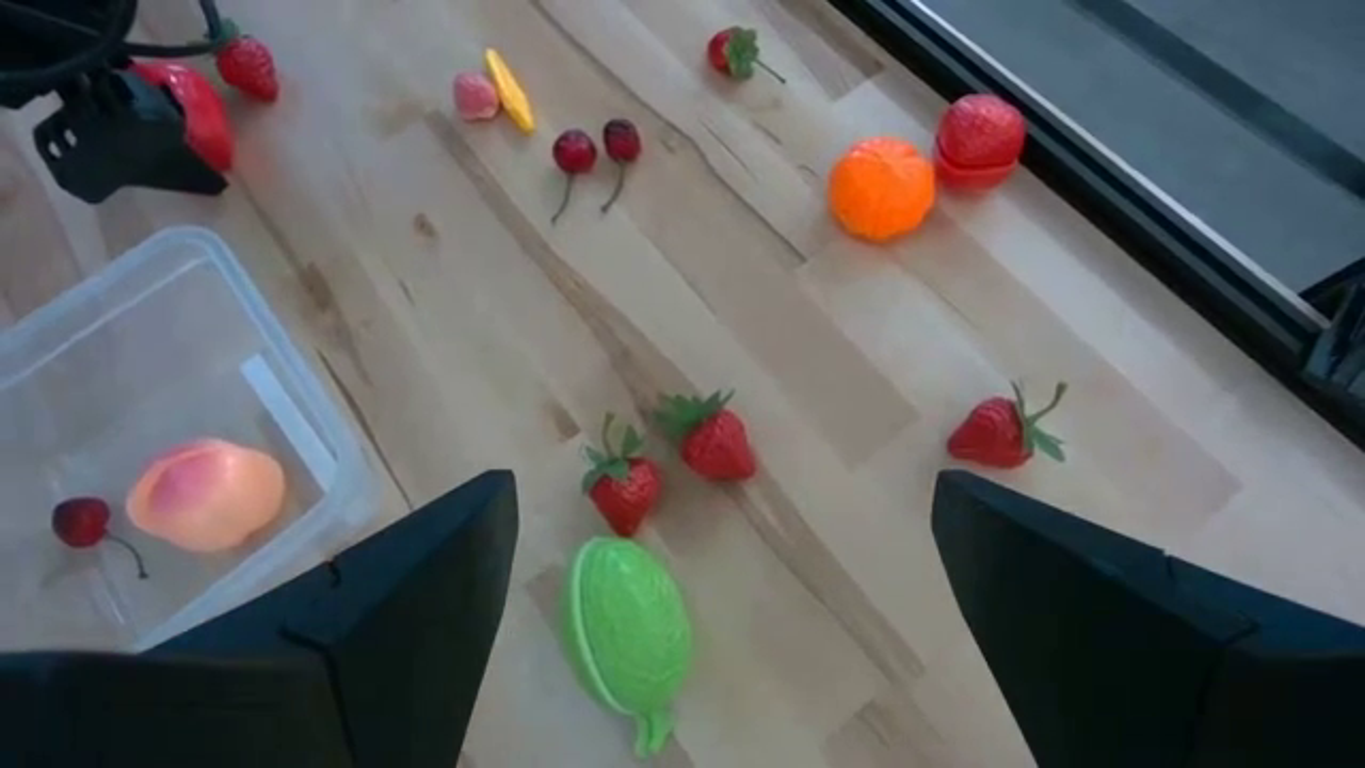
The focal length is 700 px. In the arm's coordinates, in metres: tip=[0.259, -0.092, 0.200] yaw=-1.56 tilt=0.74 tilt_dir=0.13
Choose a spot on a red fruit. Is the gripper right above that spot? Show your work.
Red fruit: at (997, 438)
Going straight down, the gripper lands at: (752, 600)
Error right in the picture ~ 0.107 m
Error up in the picture ~ 0.065 m
Picture right, in the arm's axes = (cos(yaw), sin(yaw)) = (cos(-1.56), sin(-1.56)) = (0.011, -1.000)
Picture up, in the arm's axes = (-sin(yaw), cos(yaw)) = (1.000, 0.011)
Move = error right * picture right + error up * picture up = 0.107 * (0.011, -1.000) + 0.065 * (1.000, 0.011) = (0.066, -0.106) m
New position = tip + move = (0.259, -0.092) + (0.066, -0.106) = (0.325, -0.198) m
Distance to move = sqrt(0.066**2 + (-0.106)**2) = 0.125 m
Lined up (within 0.02 m)? 0.125 >= 0.02, so no
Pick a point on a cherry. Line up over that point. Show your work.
Cherry: at (82, 513)
Going straight down, the gripper lands at: (752, 600)
Error right in the picture ~ -0.317 m
Error up in the picture ~ 0.036 m
Picture right, in the arm's axes = (cos(yaw), sin(yaw)) = (cos(-1.56), sin(-1.56)) = (0.011, -1.000)
Picture up, in the arm's axes = (-sin(yaw), cos(yaw)) = (1.000, 0.011)
Move = error right * picture right + error up * picture up = -0.317 * (0.011, -1.000) + 0.036 * (1.000, 0.011) = (0.033, 0.317) m
New position = tip + move = (0.259, -0.092) + (0.033, 0.317) = (0.292, 0.225) m
Distance to move = sqrt(0.033**2 + 0.317**2) = 0.319 m
Lined up to begin with (within 0.02 m)? 0.319 >= 0.02, so no
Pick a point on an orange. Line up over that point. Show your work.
Orange: at (884, 173)
Going straight down, the gripper lands at: (752, 600)
Error right in the picture ~ 0.070 m
Error up in the picture ~ 0.194 m
Picture right, in the arm's axes = (cos(yaw), sin(yaw)) = (cos(-1.56), sin(-1.56)) = (0.011, -1.000)
Picture up, in the arm's axes = (-sin(yaw), cos(yaw)) = (1.000, 0.011)
Move = error right * picture right + error up * picture up = 0.070 * (0.011, -1.000) + 0.194 * (1.000, 0.011) = (0.195, -0.068) m
New position = tip + move = (0.259, -0.092) + (0.195, -0.068) = (0.454, -0.160) m
Distance to move = sqrt(0.195**2 + (-0.068)**2) = 0.207 m
Lined up to begin with (within 0.02 m)? 0.207 >= 0.02, so no
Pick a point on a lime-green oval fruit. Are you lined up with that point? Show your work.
Lime-green oval fruit: at (628, 626)
Going straight down, the gripper lands at: (752, 600)
Error right in the picture ~ -0.047 m
Error up in the picture ~ -0.012 m
Picture right, in the arm's axes = (cos(yaw), sin(yaw)) = (cos(-1.56), sin(-1.56)) = (0.011, -1.000)
Picture up, in the arm's axes = (-sin(yaw), cos(yaw)) = (1.000, 0.011)
Move = error right * picture right + error up * picture up = -0.047 * (0.011, -1.000) + (-0.012) * (1.000, 0.011) = (-0.013, 0.047) m
New position = tip + move = (0.259, -0.092) + (-0.013, 0.047) = (0.246, -0.045) m
Distance to move = sqrt((-0.013)**2 + 0.047**2) = 0.049 m
Lined up (within 0.02 m)? 0.049 >= 0.02, so no
